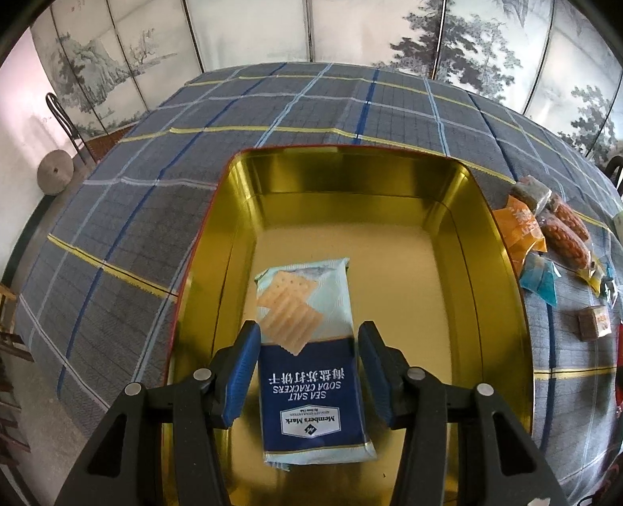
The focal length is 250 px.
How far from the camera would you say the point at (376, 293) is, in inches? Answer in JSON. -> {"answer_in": 6.1}
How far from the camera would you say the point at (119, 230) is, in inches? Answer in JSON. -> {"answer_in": 7.9}
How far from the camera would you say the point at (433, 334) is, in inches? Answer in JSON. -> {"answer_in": 5.4}
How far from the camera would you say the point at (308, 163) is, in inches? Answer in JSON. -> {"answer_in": 6.9}
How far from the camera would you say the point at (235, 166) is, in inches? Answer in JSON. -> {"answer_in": 6.3}
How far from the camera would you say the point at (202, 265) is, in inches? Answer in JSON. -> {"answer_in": 5.0}
